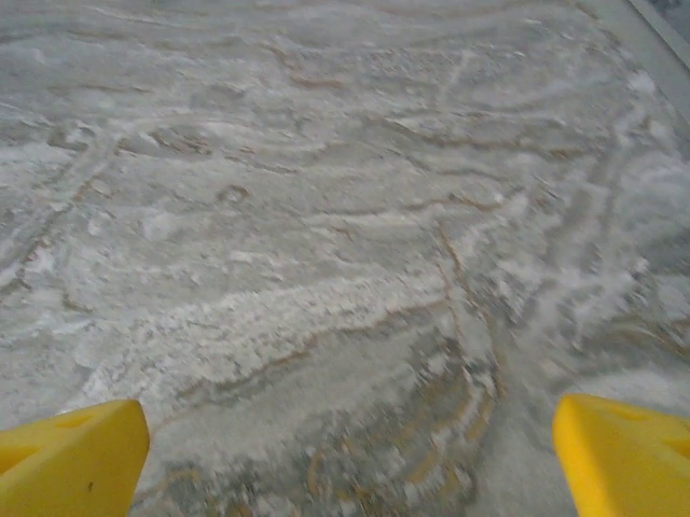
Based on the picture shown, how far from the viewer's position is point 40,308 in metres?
0.170

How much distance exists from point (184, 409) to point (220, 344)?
0.085 ft

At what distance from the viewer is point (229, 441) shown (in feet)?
0.463

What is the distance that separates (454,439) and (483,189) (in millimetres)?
114

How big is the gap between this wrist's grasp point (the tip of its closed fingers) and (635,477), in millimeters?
53

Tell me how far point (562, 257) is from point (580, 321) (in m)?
0.029

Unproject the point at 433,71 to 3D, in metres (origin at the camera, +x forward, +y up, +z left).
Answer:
(0.247, 0.111, -0.052)

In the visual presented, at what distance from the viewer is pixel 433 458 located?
0.136 metres

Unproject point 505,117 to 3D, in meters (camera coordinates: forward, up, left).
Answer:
(0.224, 0.075, -0.085)

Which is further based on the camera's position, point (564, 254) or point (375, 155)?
point (375, 155)

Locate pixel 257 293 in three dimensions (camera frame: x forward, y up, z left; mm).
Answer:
(171, -14, 36)

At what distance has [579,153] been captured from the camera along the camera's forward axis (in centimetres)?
20.8

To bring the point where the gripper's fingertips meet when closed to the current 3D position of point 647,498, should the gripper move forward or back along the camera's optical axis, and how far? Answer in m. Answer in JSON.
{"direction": "back", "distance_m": 0.026}

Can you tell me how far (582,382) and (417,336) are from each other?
0.060m

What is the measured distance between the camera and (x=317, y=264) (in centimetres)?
17.8

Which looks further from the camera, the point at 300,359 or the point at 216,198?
the point at 216,198

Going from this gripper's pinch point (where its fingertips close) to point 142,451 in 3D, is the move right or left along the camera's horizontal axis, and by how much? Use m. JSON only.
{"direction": "left", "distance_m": 0.047}

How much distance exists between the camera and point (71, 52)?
0.888 feet

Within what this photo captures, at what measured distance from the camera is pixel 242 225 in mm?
190

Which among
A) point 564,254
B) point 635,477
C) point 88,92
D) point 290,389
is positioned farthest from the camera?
point 88,92

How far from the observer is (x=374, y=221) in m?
0.189

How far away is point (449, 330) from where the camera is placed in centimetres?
16.0

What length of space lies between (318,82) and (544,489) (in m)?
0.224

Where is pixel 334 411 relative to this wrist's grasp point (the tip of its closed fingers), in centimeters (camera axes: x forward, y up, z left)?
(5.2, -1.8, 0.5)

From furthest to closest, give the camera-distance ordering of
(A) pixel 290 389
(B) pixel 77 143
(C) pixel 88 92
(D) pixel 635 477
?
(C) pixel 88 92, (B) pixel 77 143, (A) pixel 290 389, (D) pixel 635 477

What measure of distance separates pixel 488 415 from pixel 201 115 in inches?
8.10

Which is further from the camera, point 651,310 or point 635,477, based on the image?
point 651,310
